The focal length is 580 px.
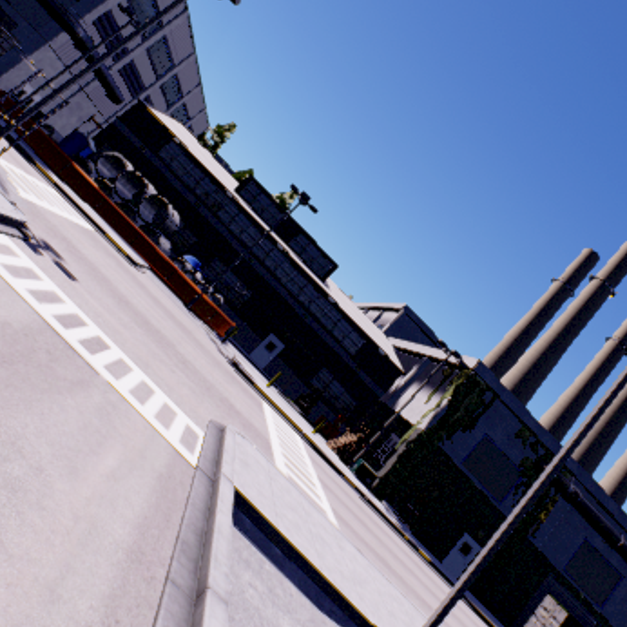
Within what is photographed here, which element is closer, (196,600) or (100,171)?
(196,600)

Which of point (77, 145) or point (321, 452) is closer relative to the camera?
point (321, 452)

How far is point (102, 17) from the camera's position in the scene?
3666 cm

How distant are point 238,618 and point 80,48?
36403mm

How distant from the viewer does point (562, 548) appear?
4014 centimetres

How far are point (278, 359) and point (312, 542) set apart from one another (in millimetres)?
35201

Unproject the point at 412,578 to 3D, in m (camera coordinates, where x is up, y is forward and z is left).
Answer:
(-10.12, 24.45, -4.04)

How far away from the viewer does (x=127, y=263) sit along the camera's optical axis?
1221 inches

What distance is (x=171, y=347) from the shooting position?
21.1 meters

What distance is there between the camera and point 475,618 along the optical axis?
106 feet

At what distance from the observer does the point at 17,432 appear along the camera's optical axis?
23.7 ft

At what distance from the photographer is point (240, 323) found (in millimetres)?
46229

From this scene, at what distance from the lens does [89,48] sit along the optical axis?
1413 inches

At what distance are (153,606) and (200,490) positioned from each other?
13.3 feet

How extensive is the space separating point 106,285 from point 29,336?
10350mm

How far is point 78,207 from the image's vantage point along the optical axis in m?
31.3

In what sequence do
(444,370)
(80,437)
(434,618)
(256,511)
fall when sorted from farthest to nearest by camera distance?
(444,370)
(434,618)
(256,511)
(80,437)

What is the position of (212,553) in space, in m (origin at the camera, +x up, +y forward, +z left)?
(-2.99, 8.28, 1.23)

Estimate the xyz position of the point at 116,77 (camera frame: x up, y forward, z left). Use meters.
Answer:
(18.88, 45.24, 15.39)

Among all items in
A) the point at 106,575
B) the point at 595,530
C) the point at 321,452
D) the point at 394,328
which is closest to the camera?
the point at 106,575

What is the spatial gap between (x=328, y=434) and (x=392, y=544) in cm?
1782

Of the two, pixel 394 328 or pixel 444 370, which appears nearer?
pixel 444 370

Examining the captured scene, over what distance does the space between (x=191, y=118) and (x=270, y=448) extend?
54883 mm
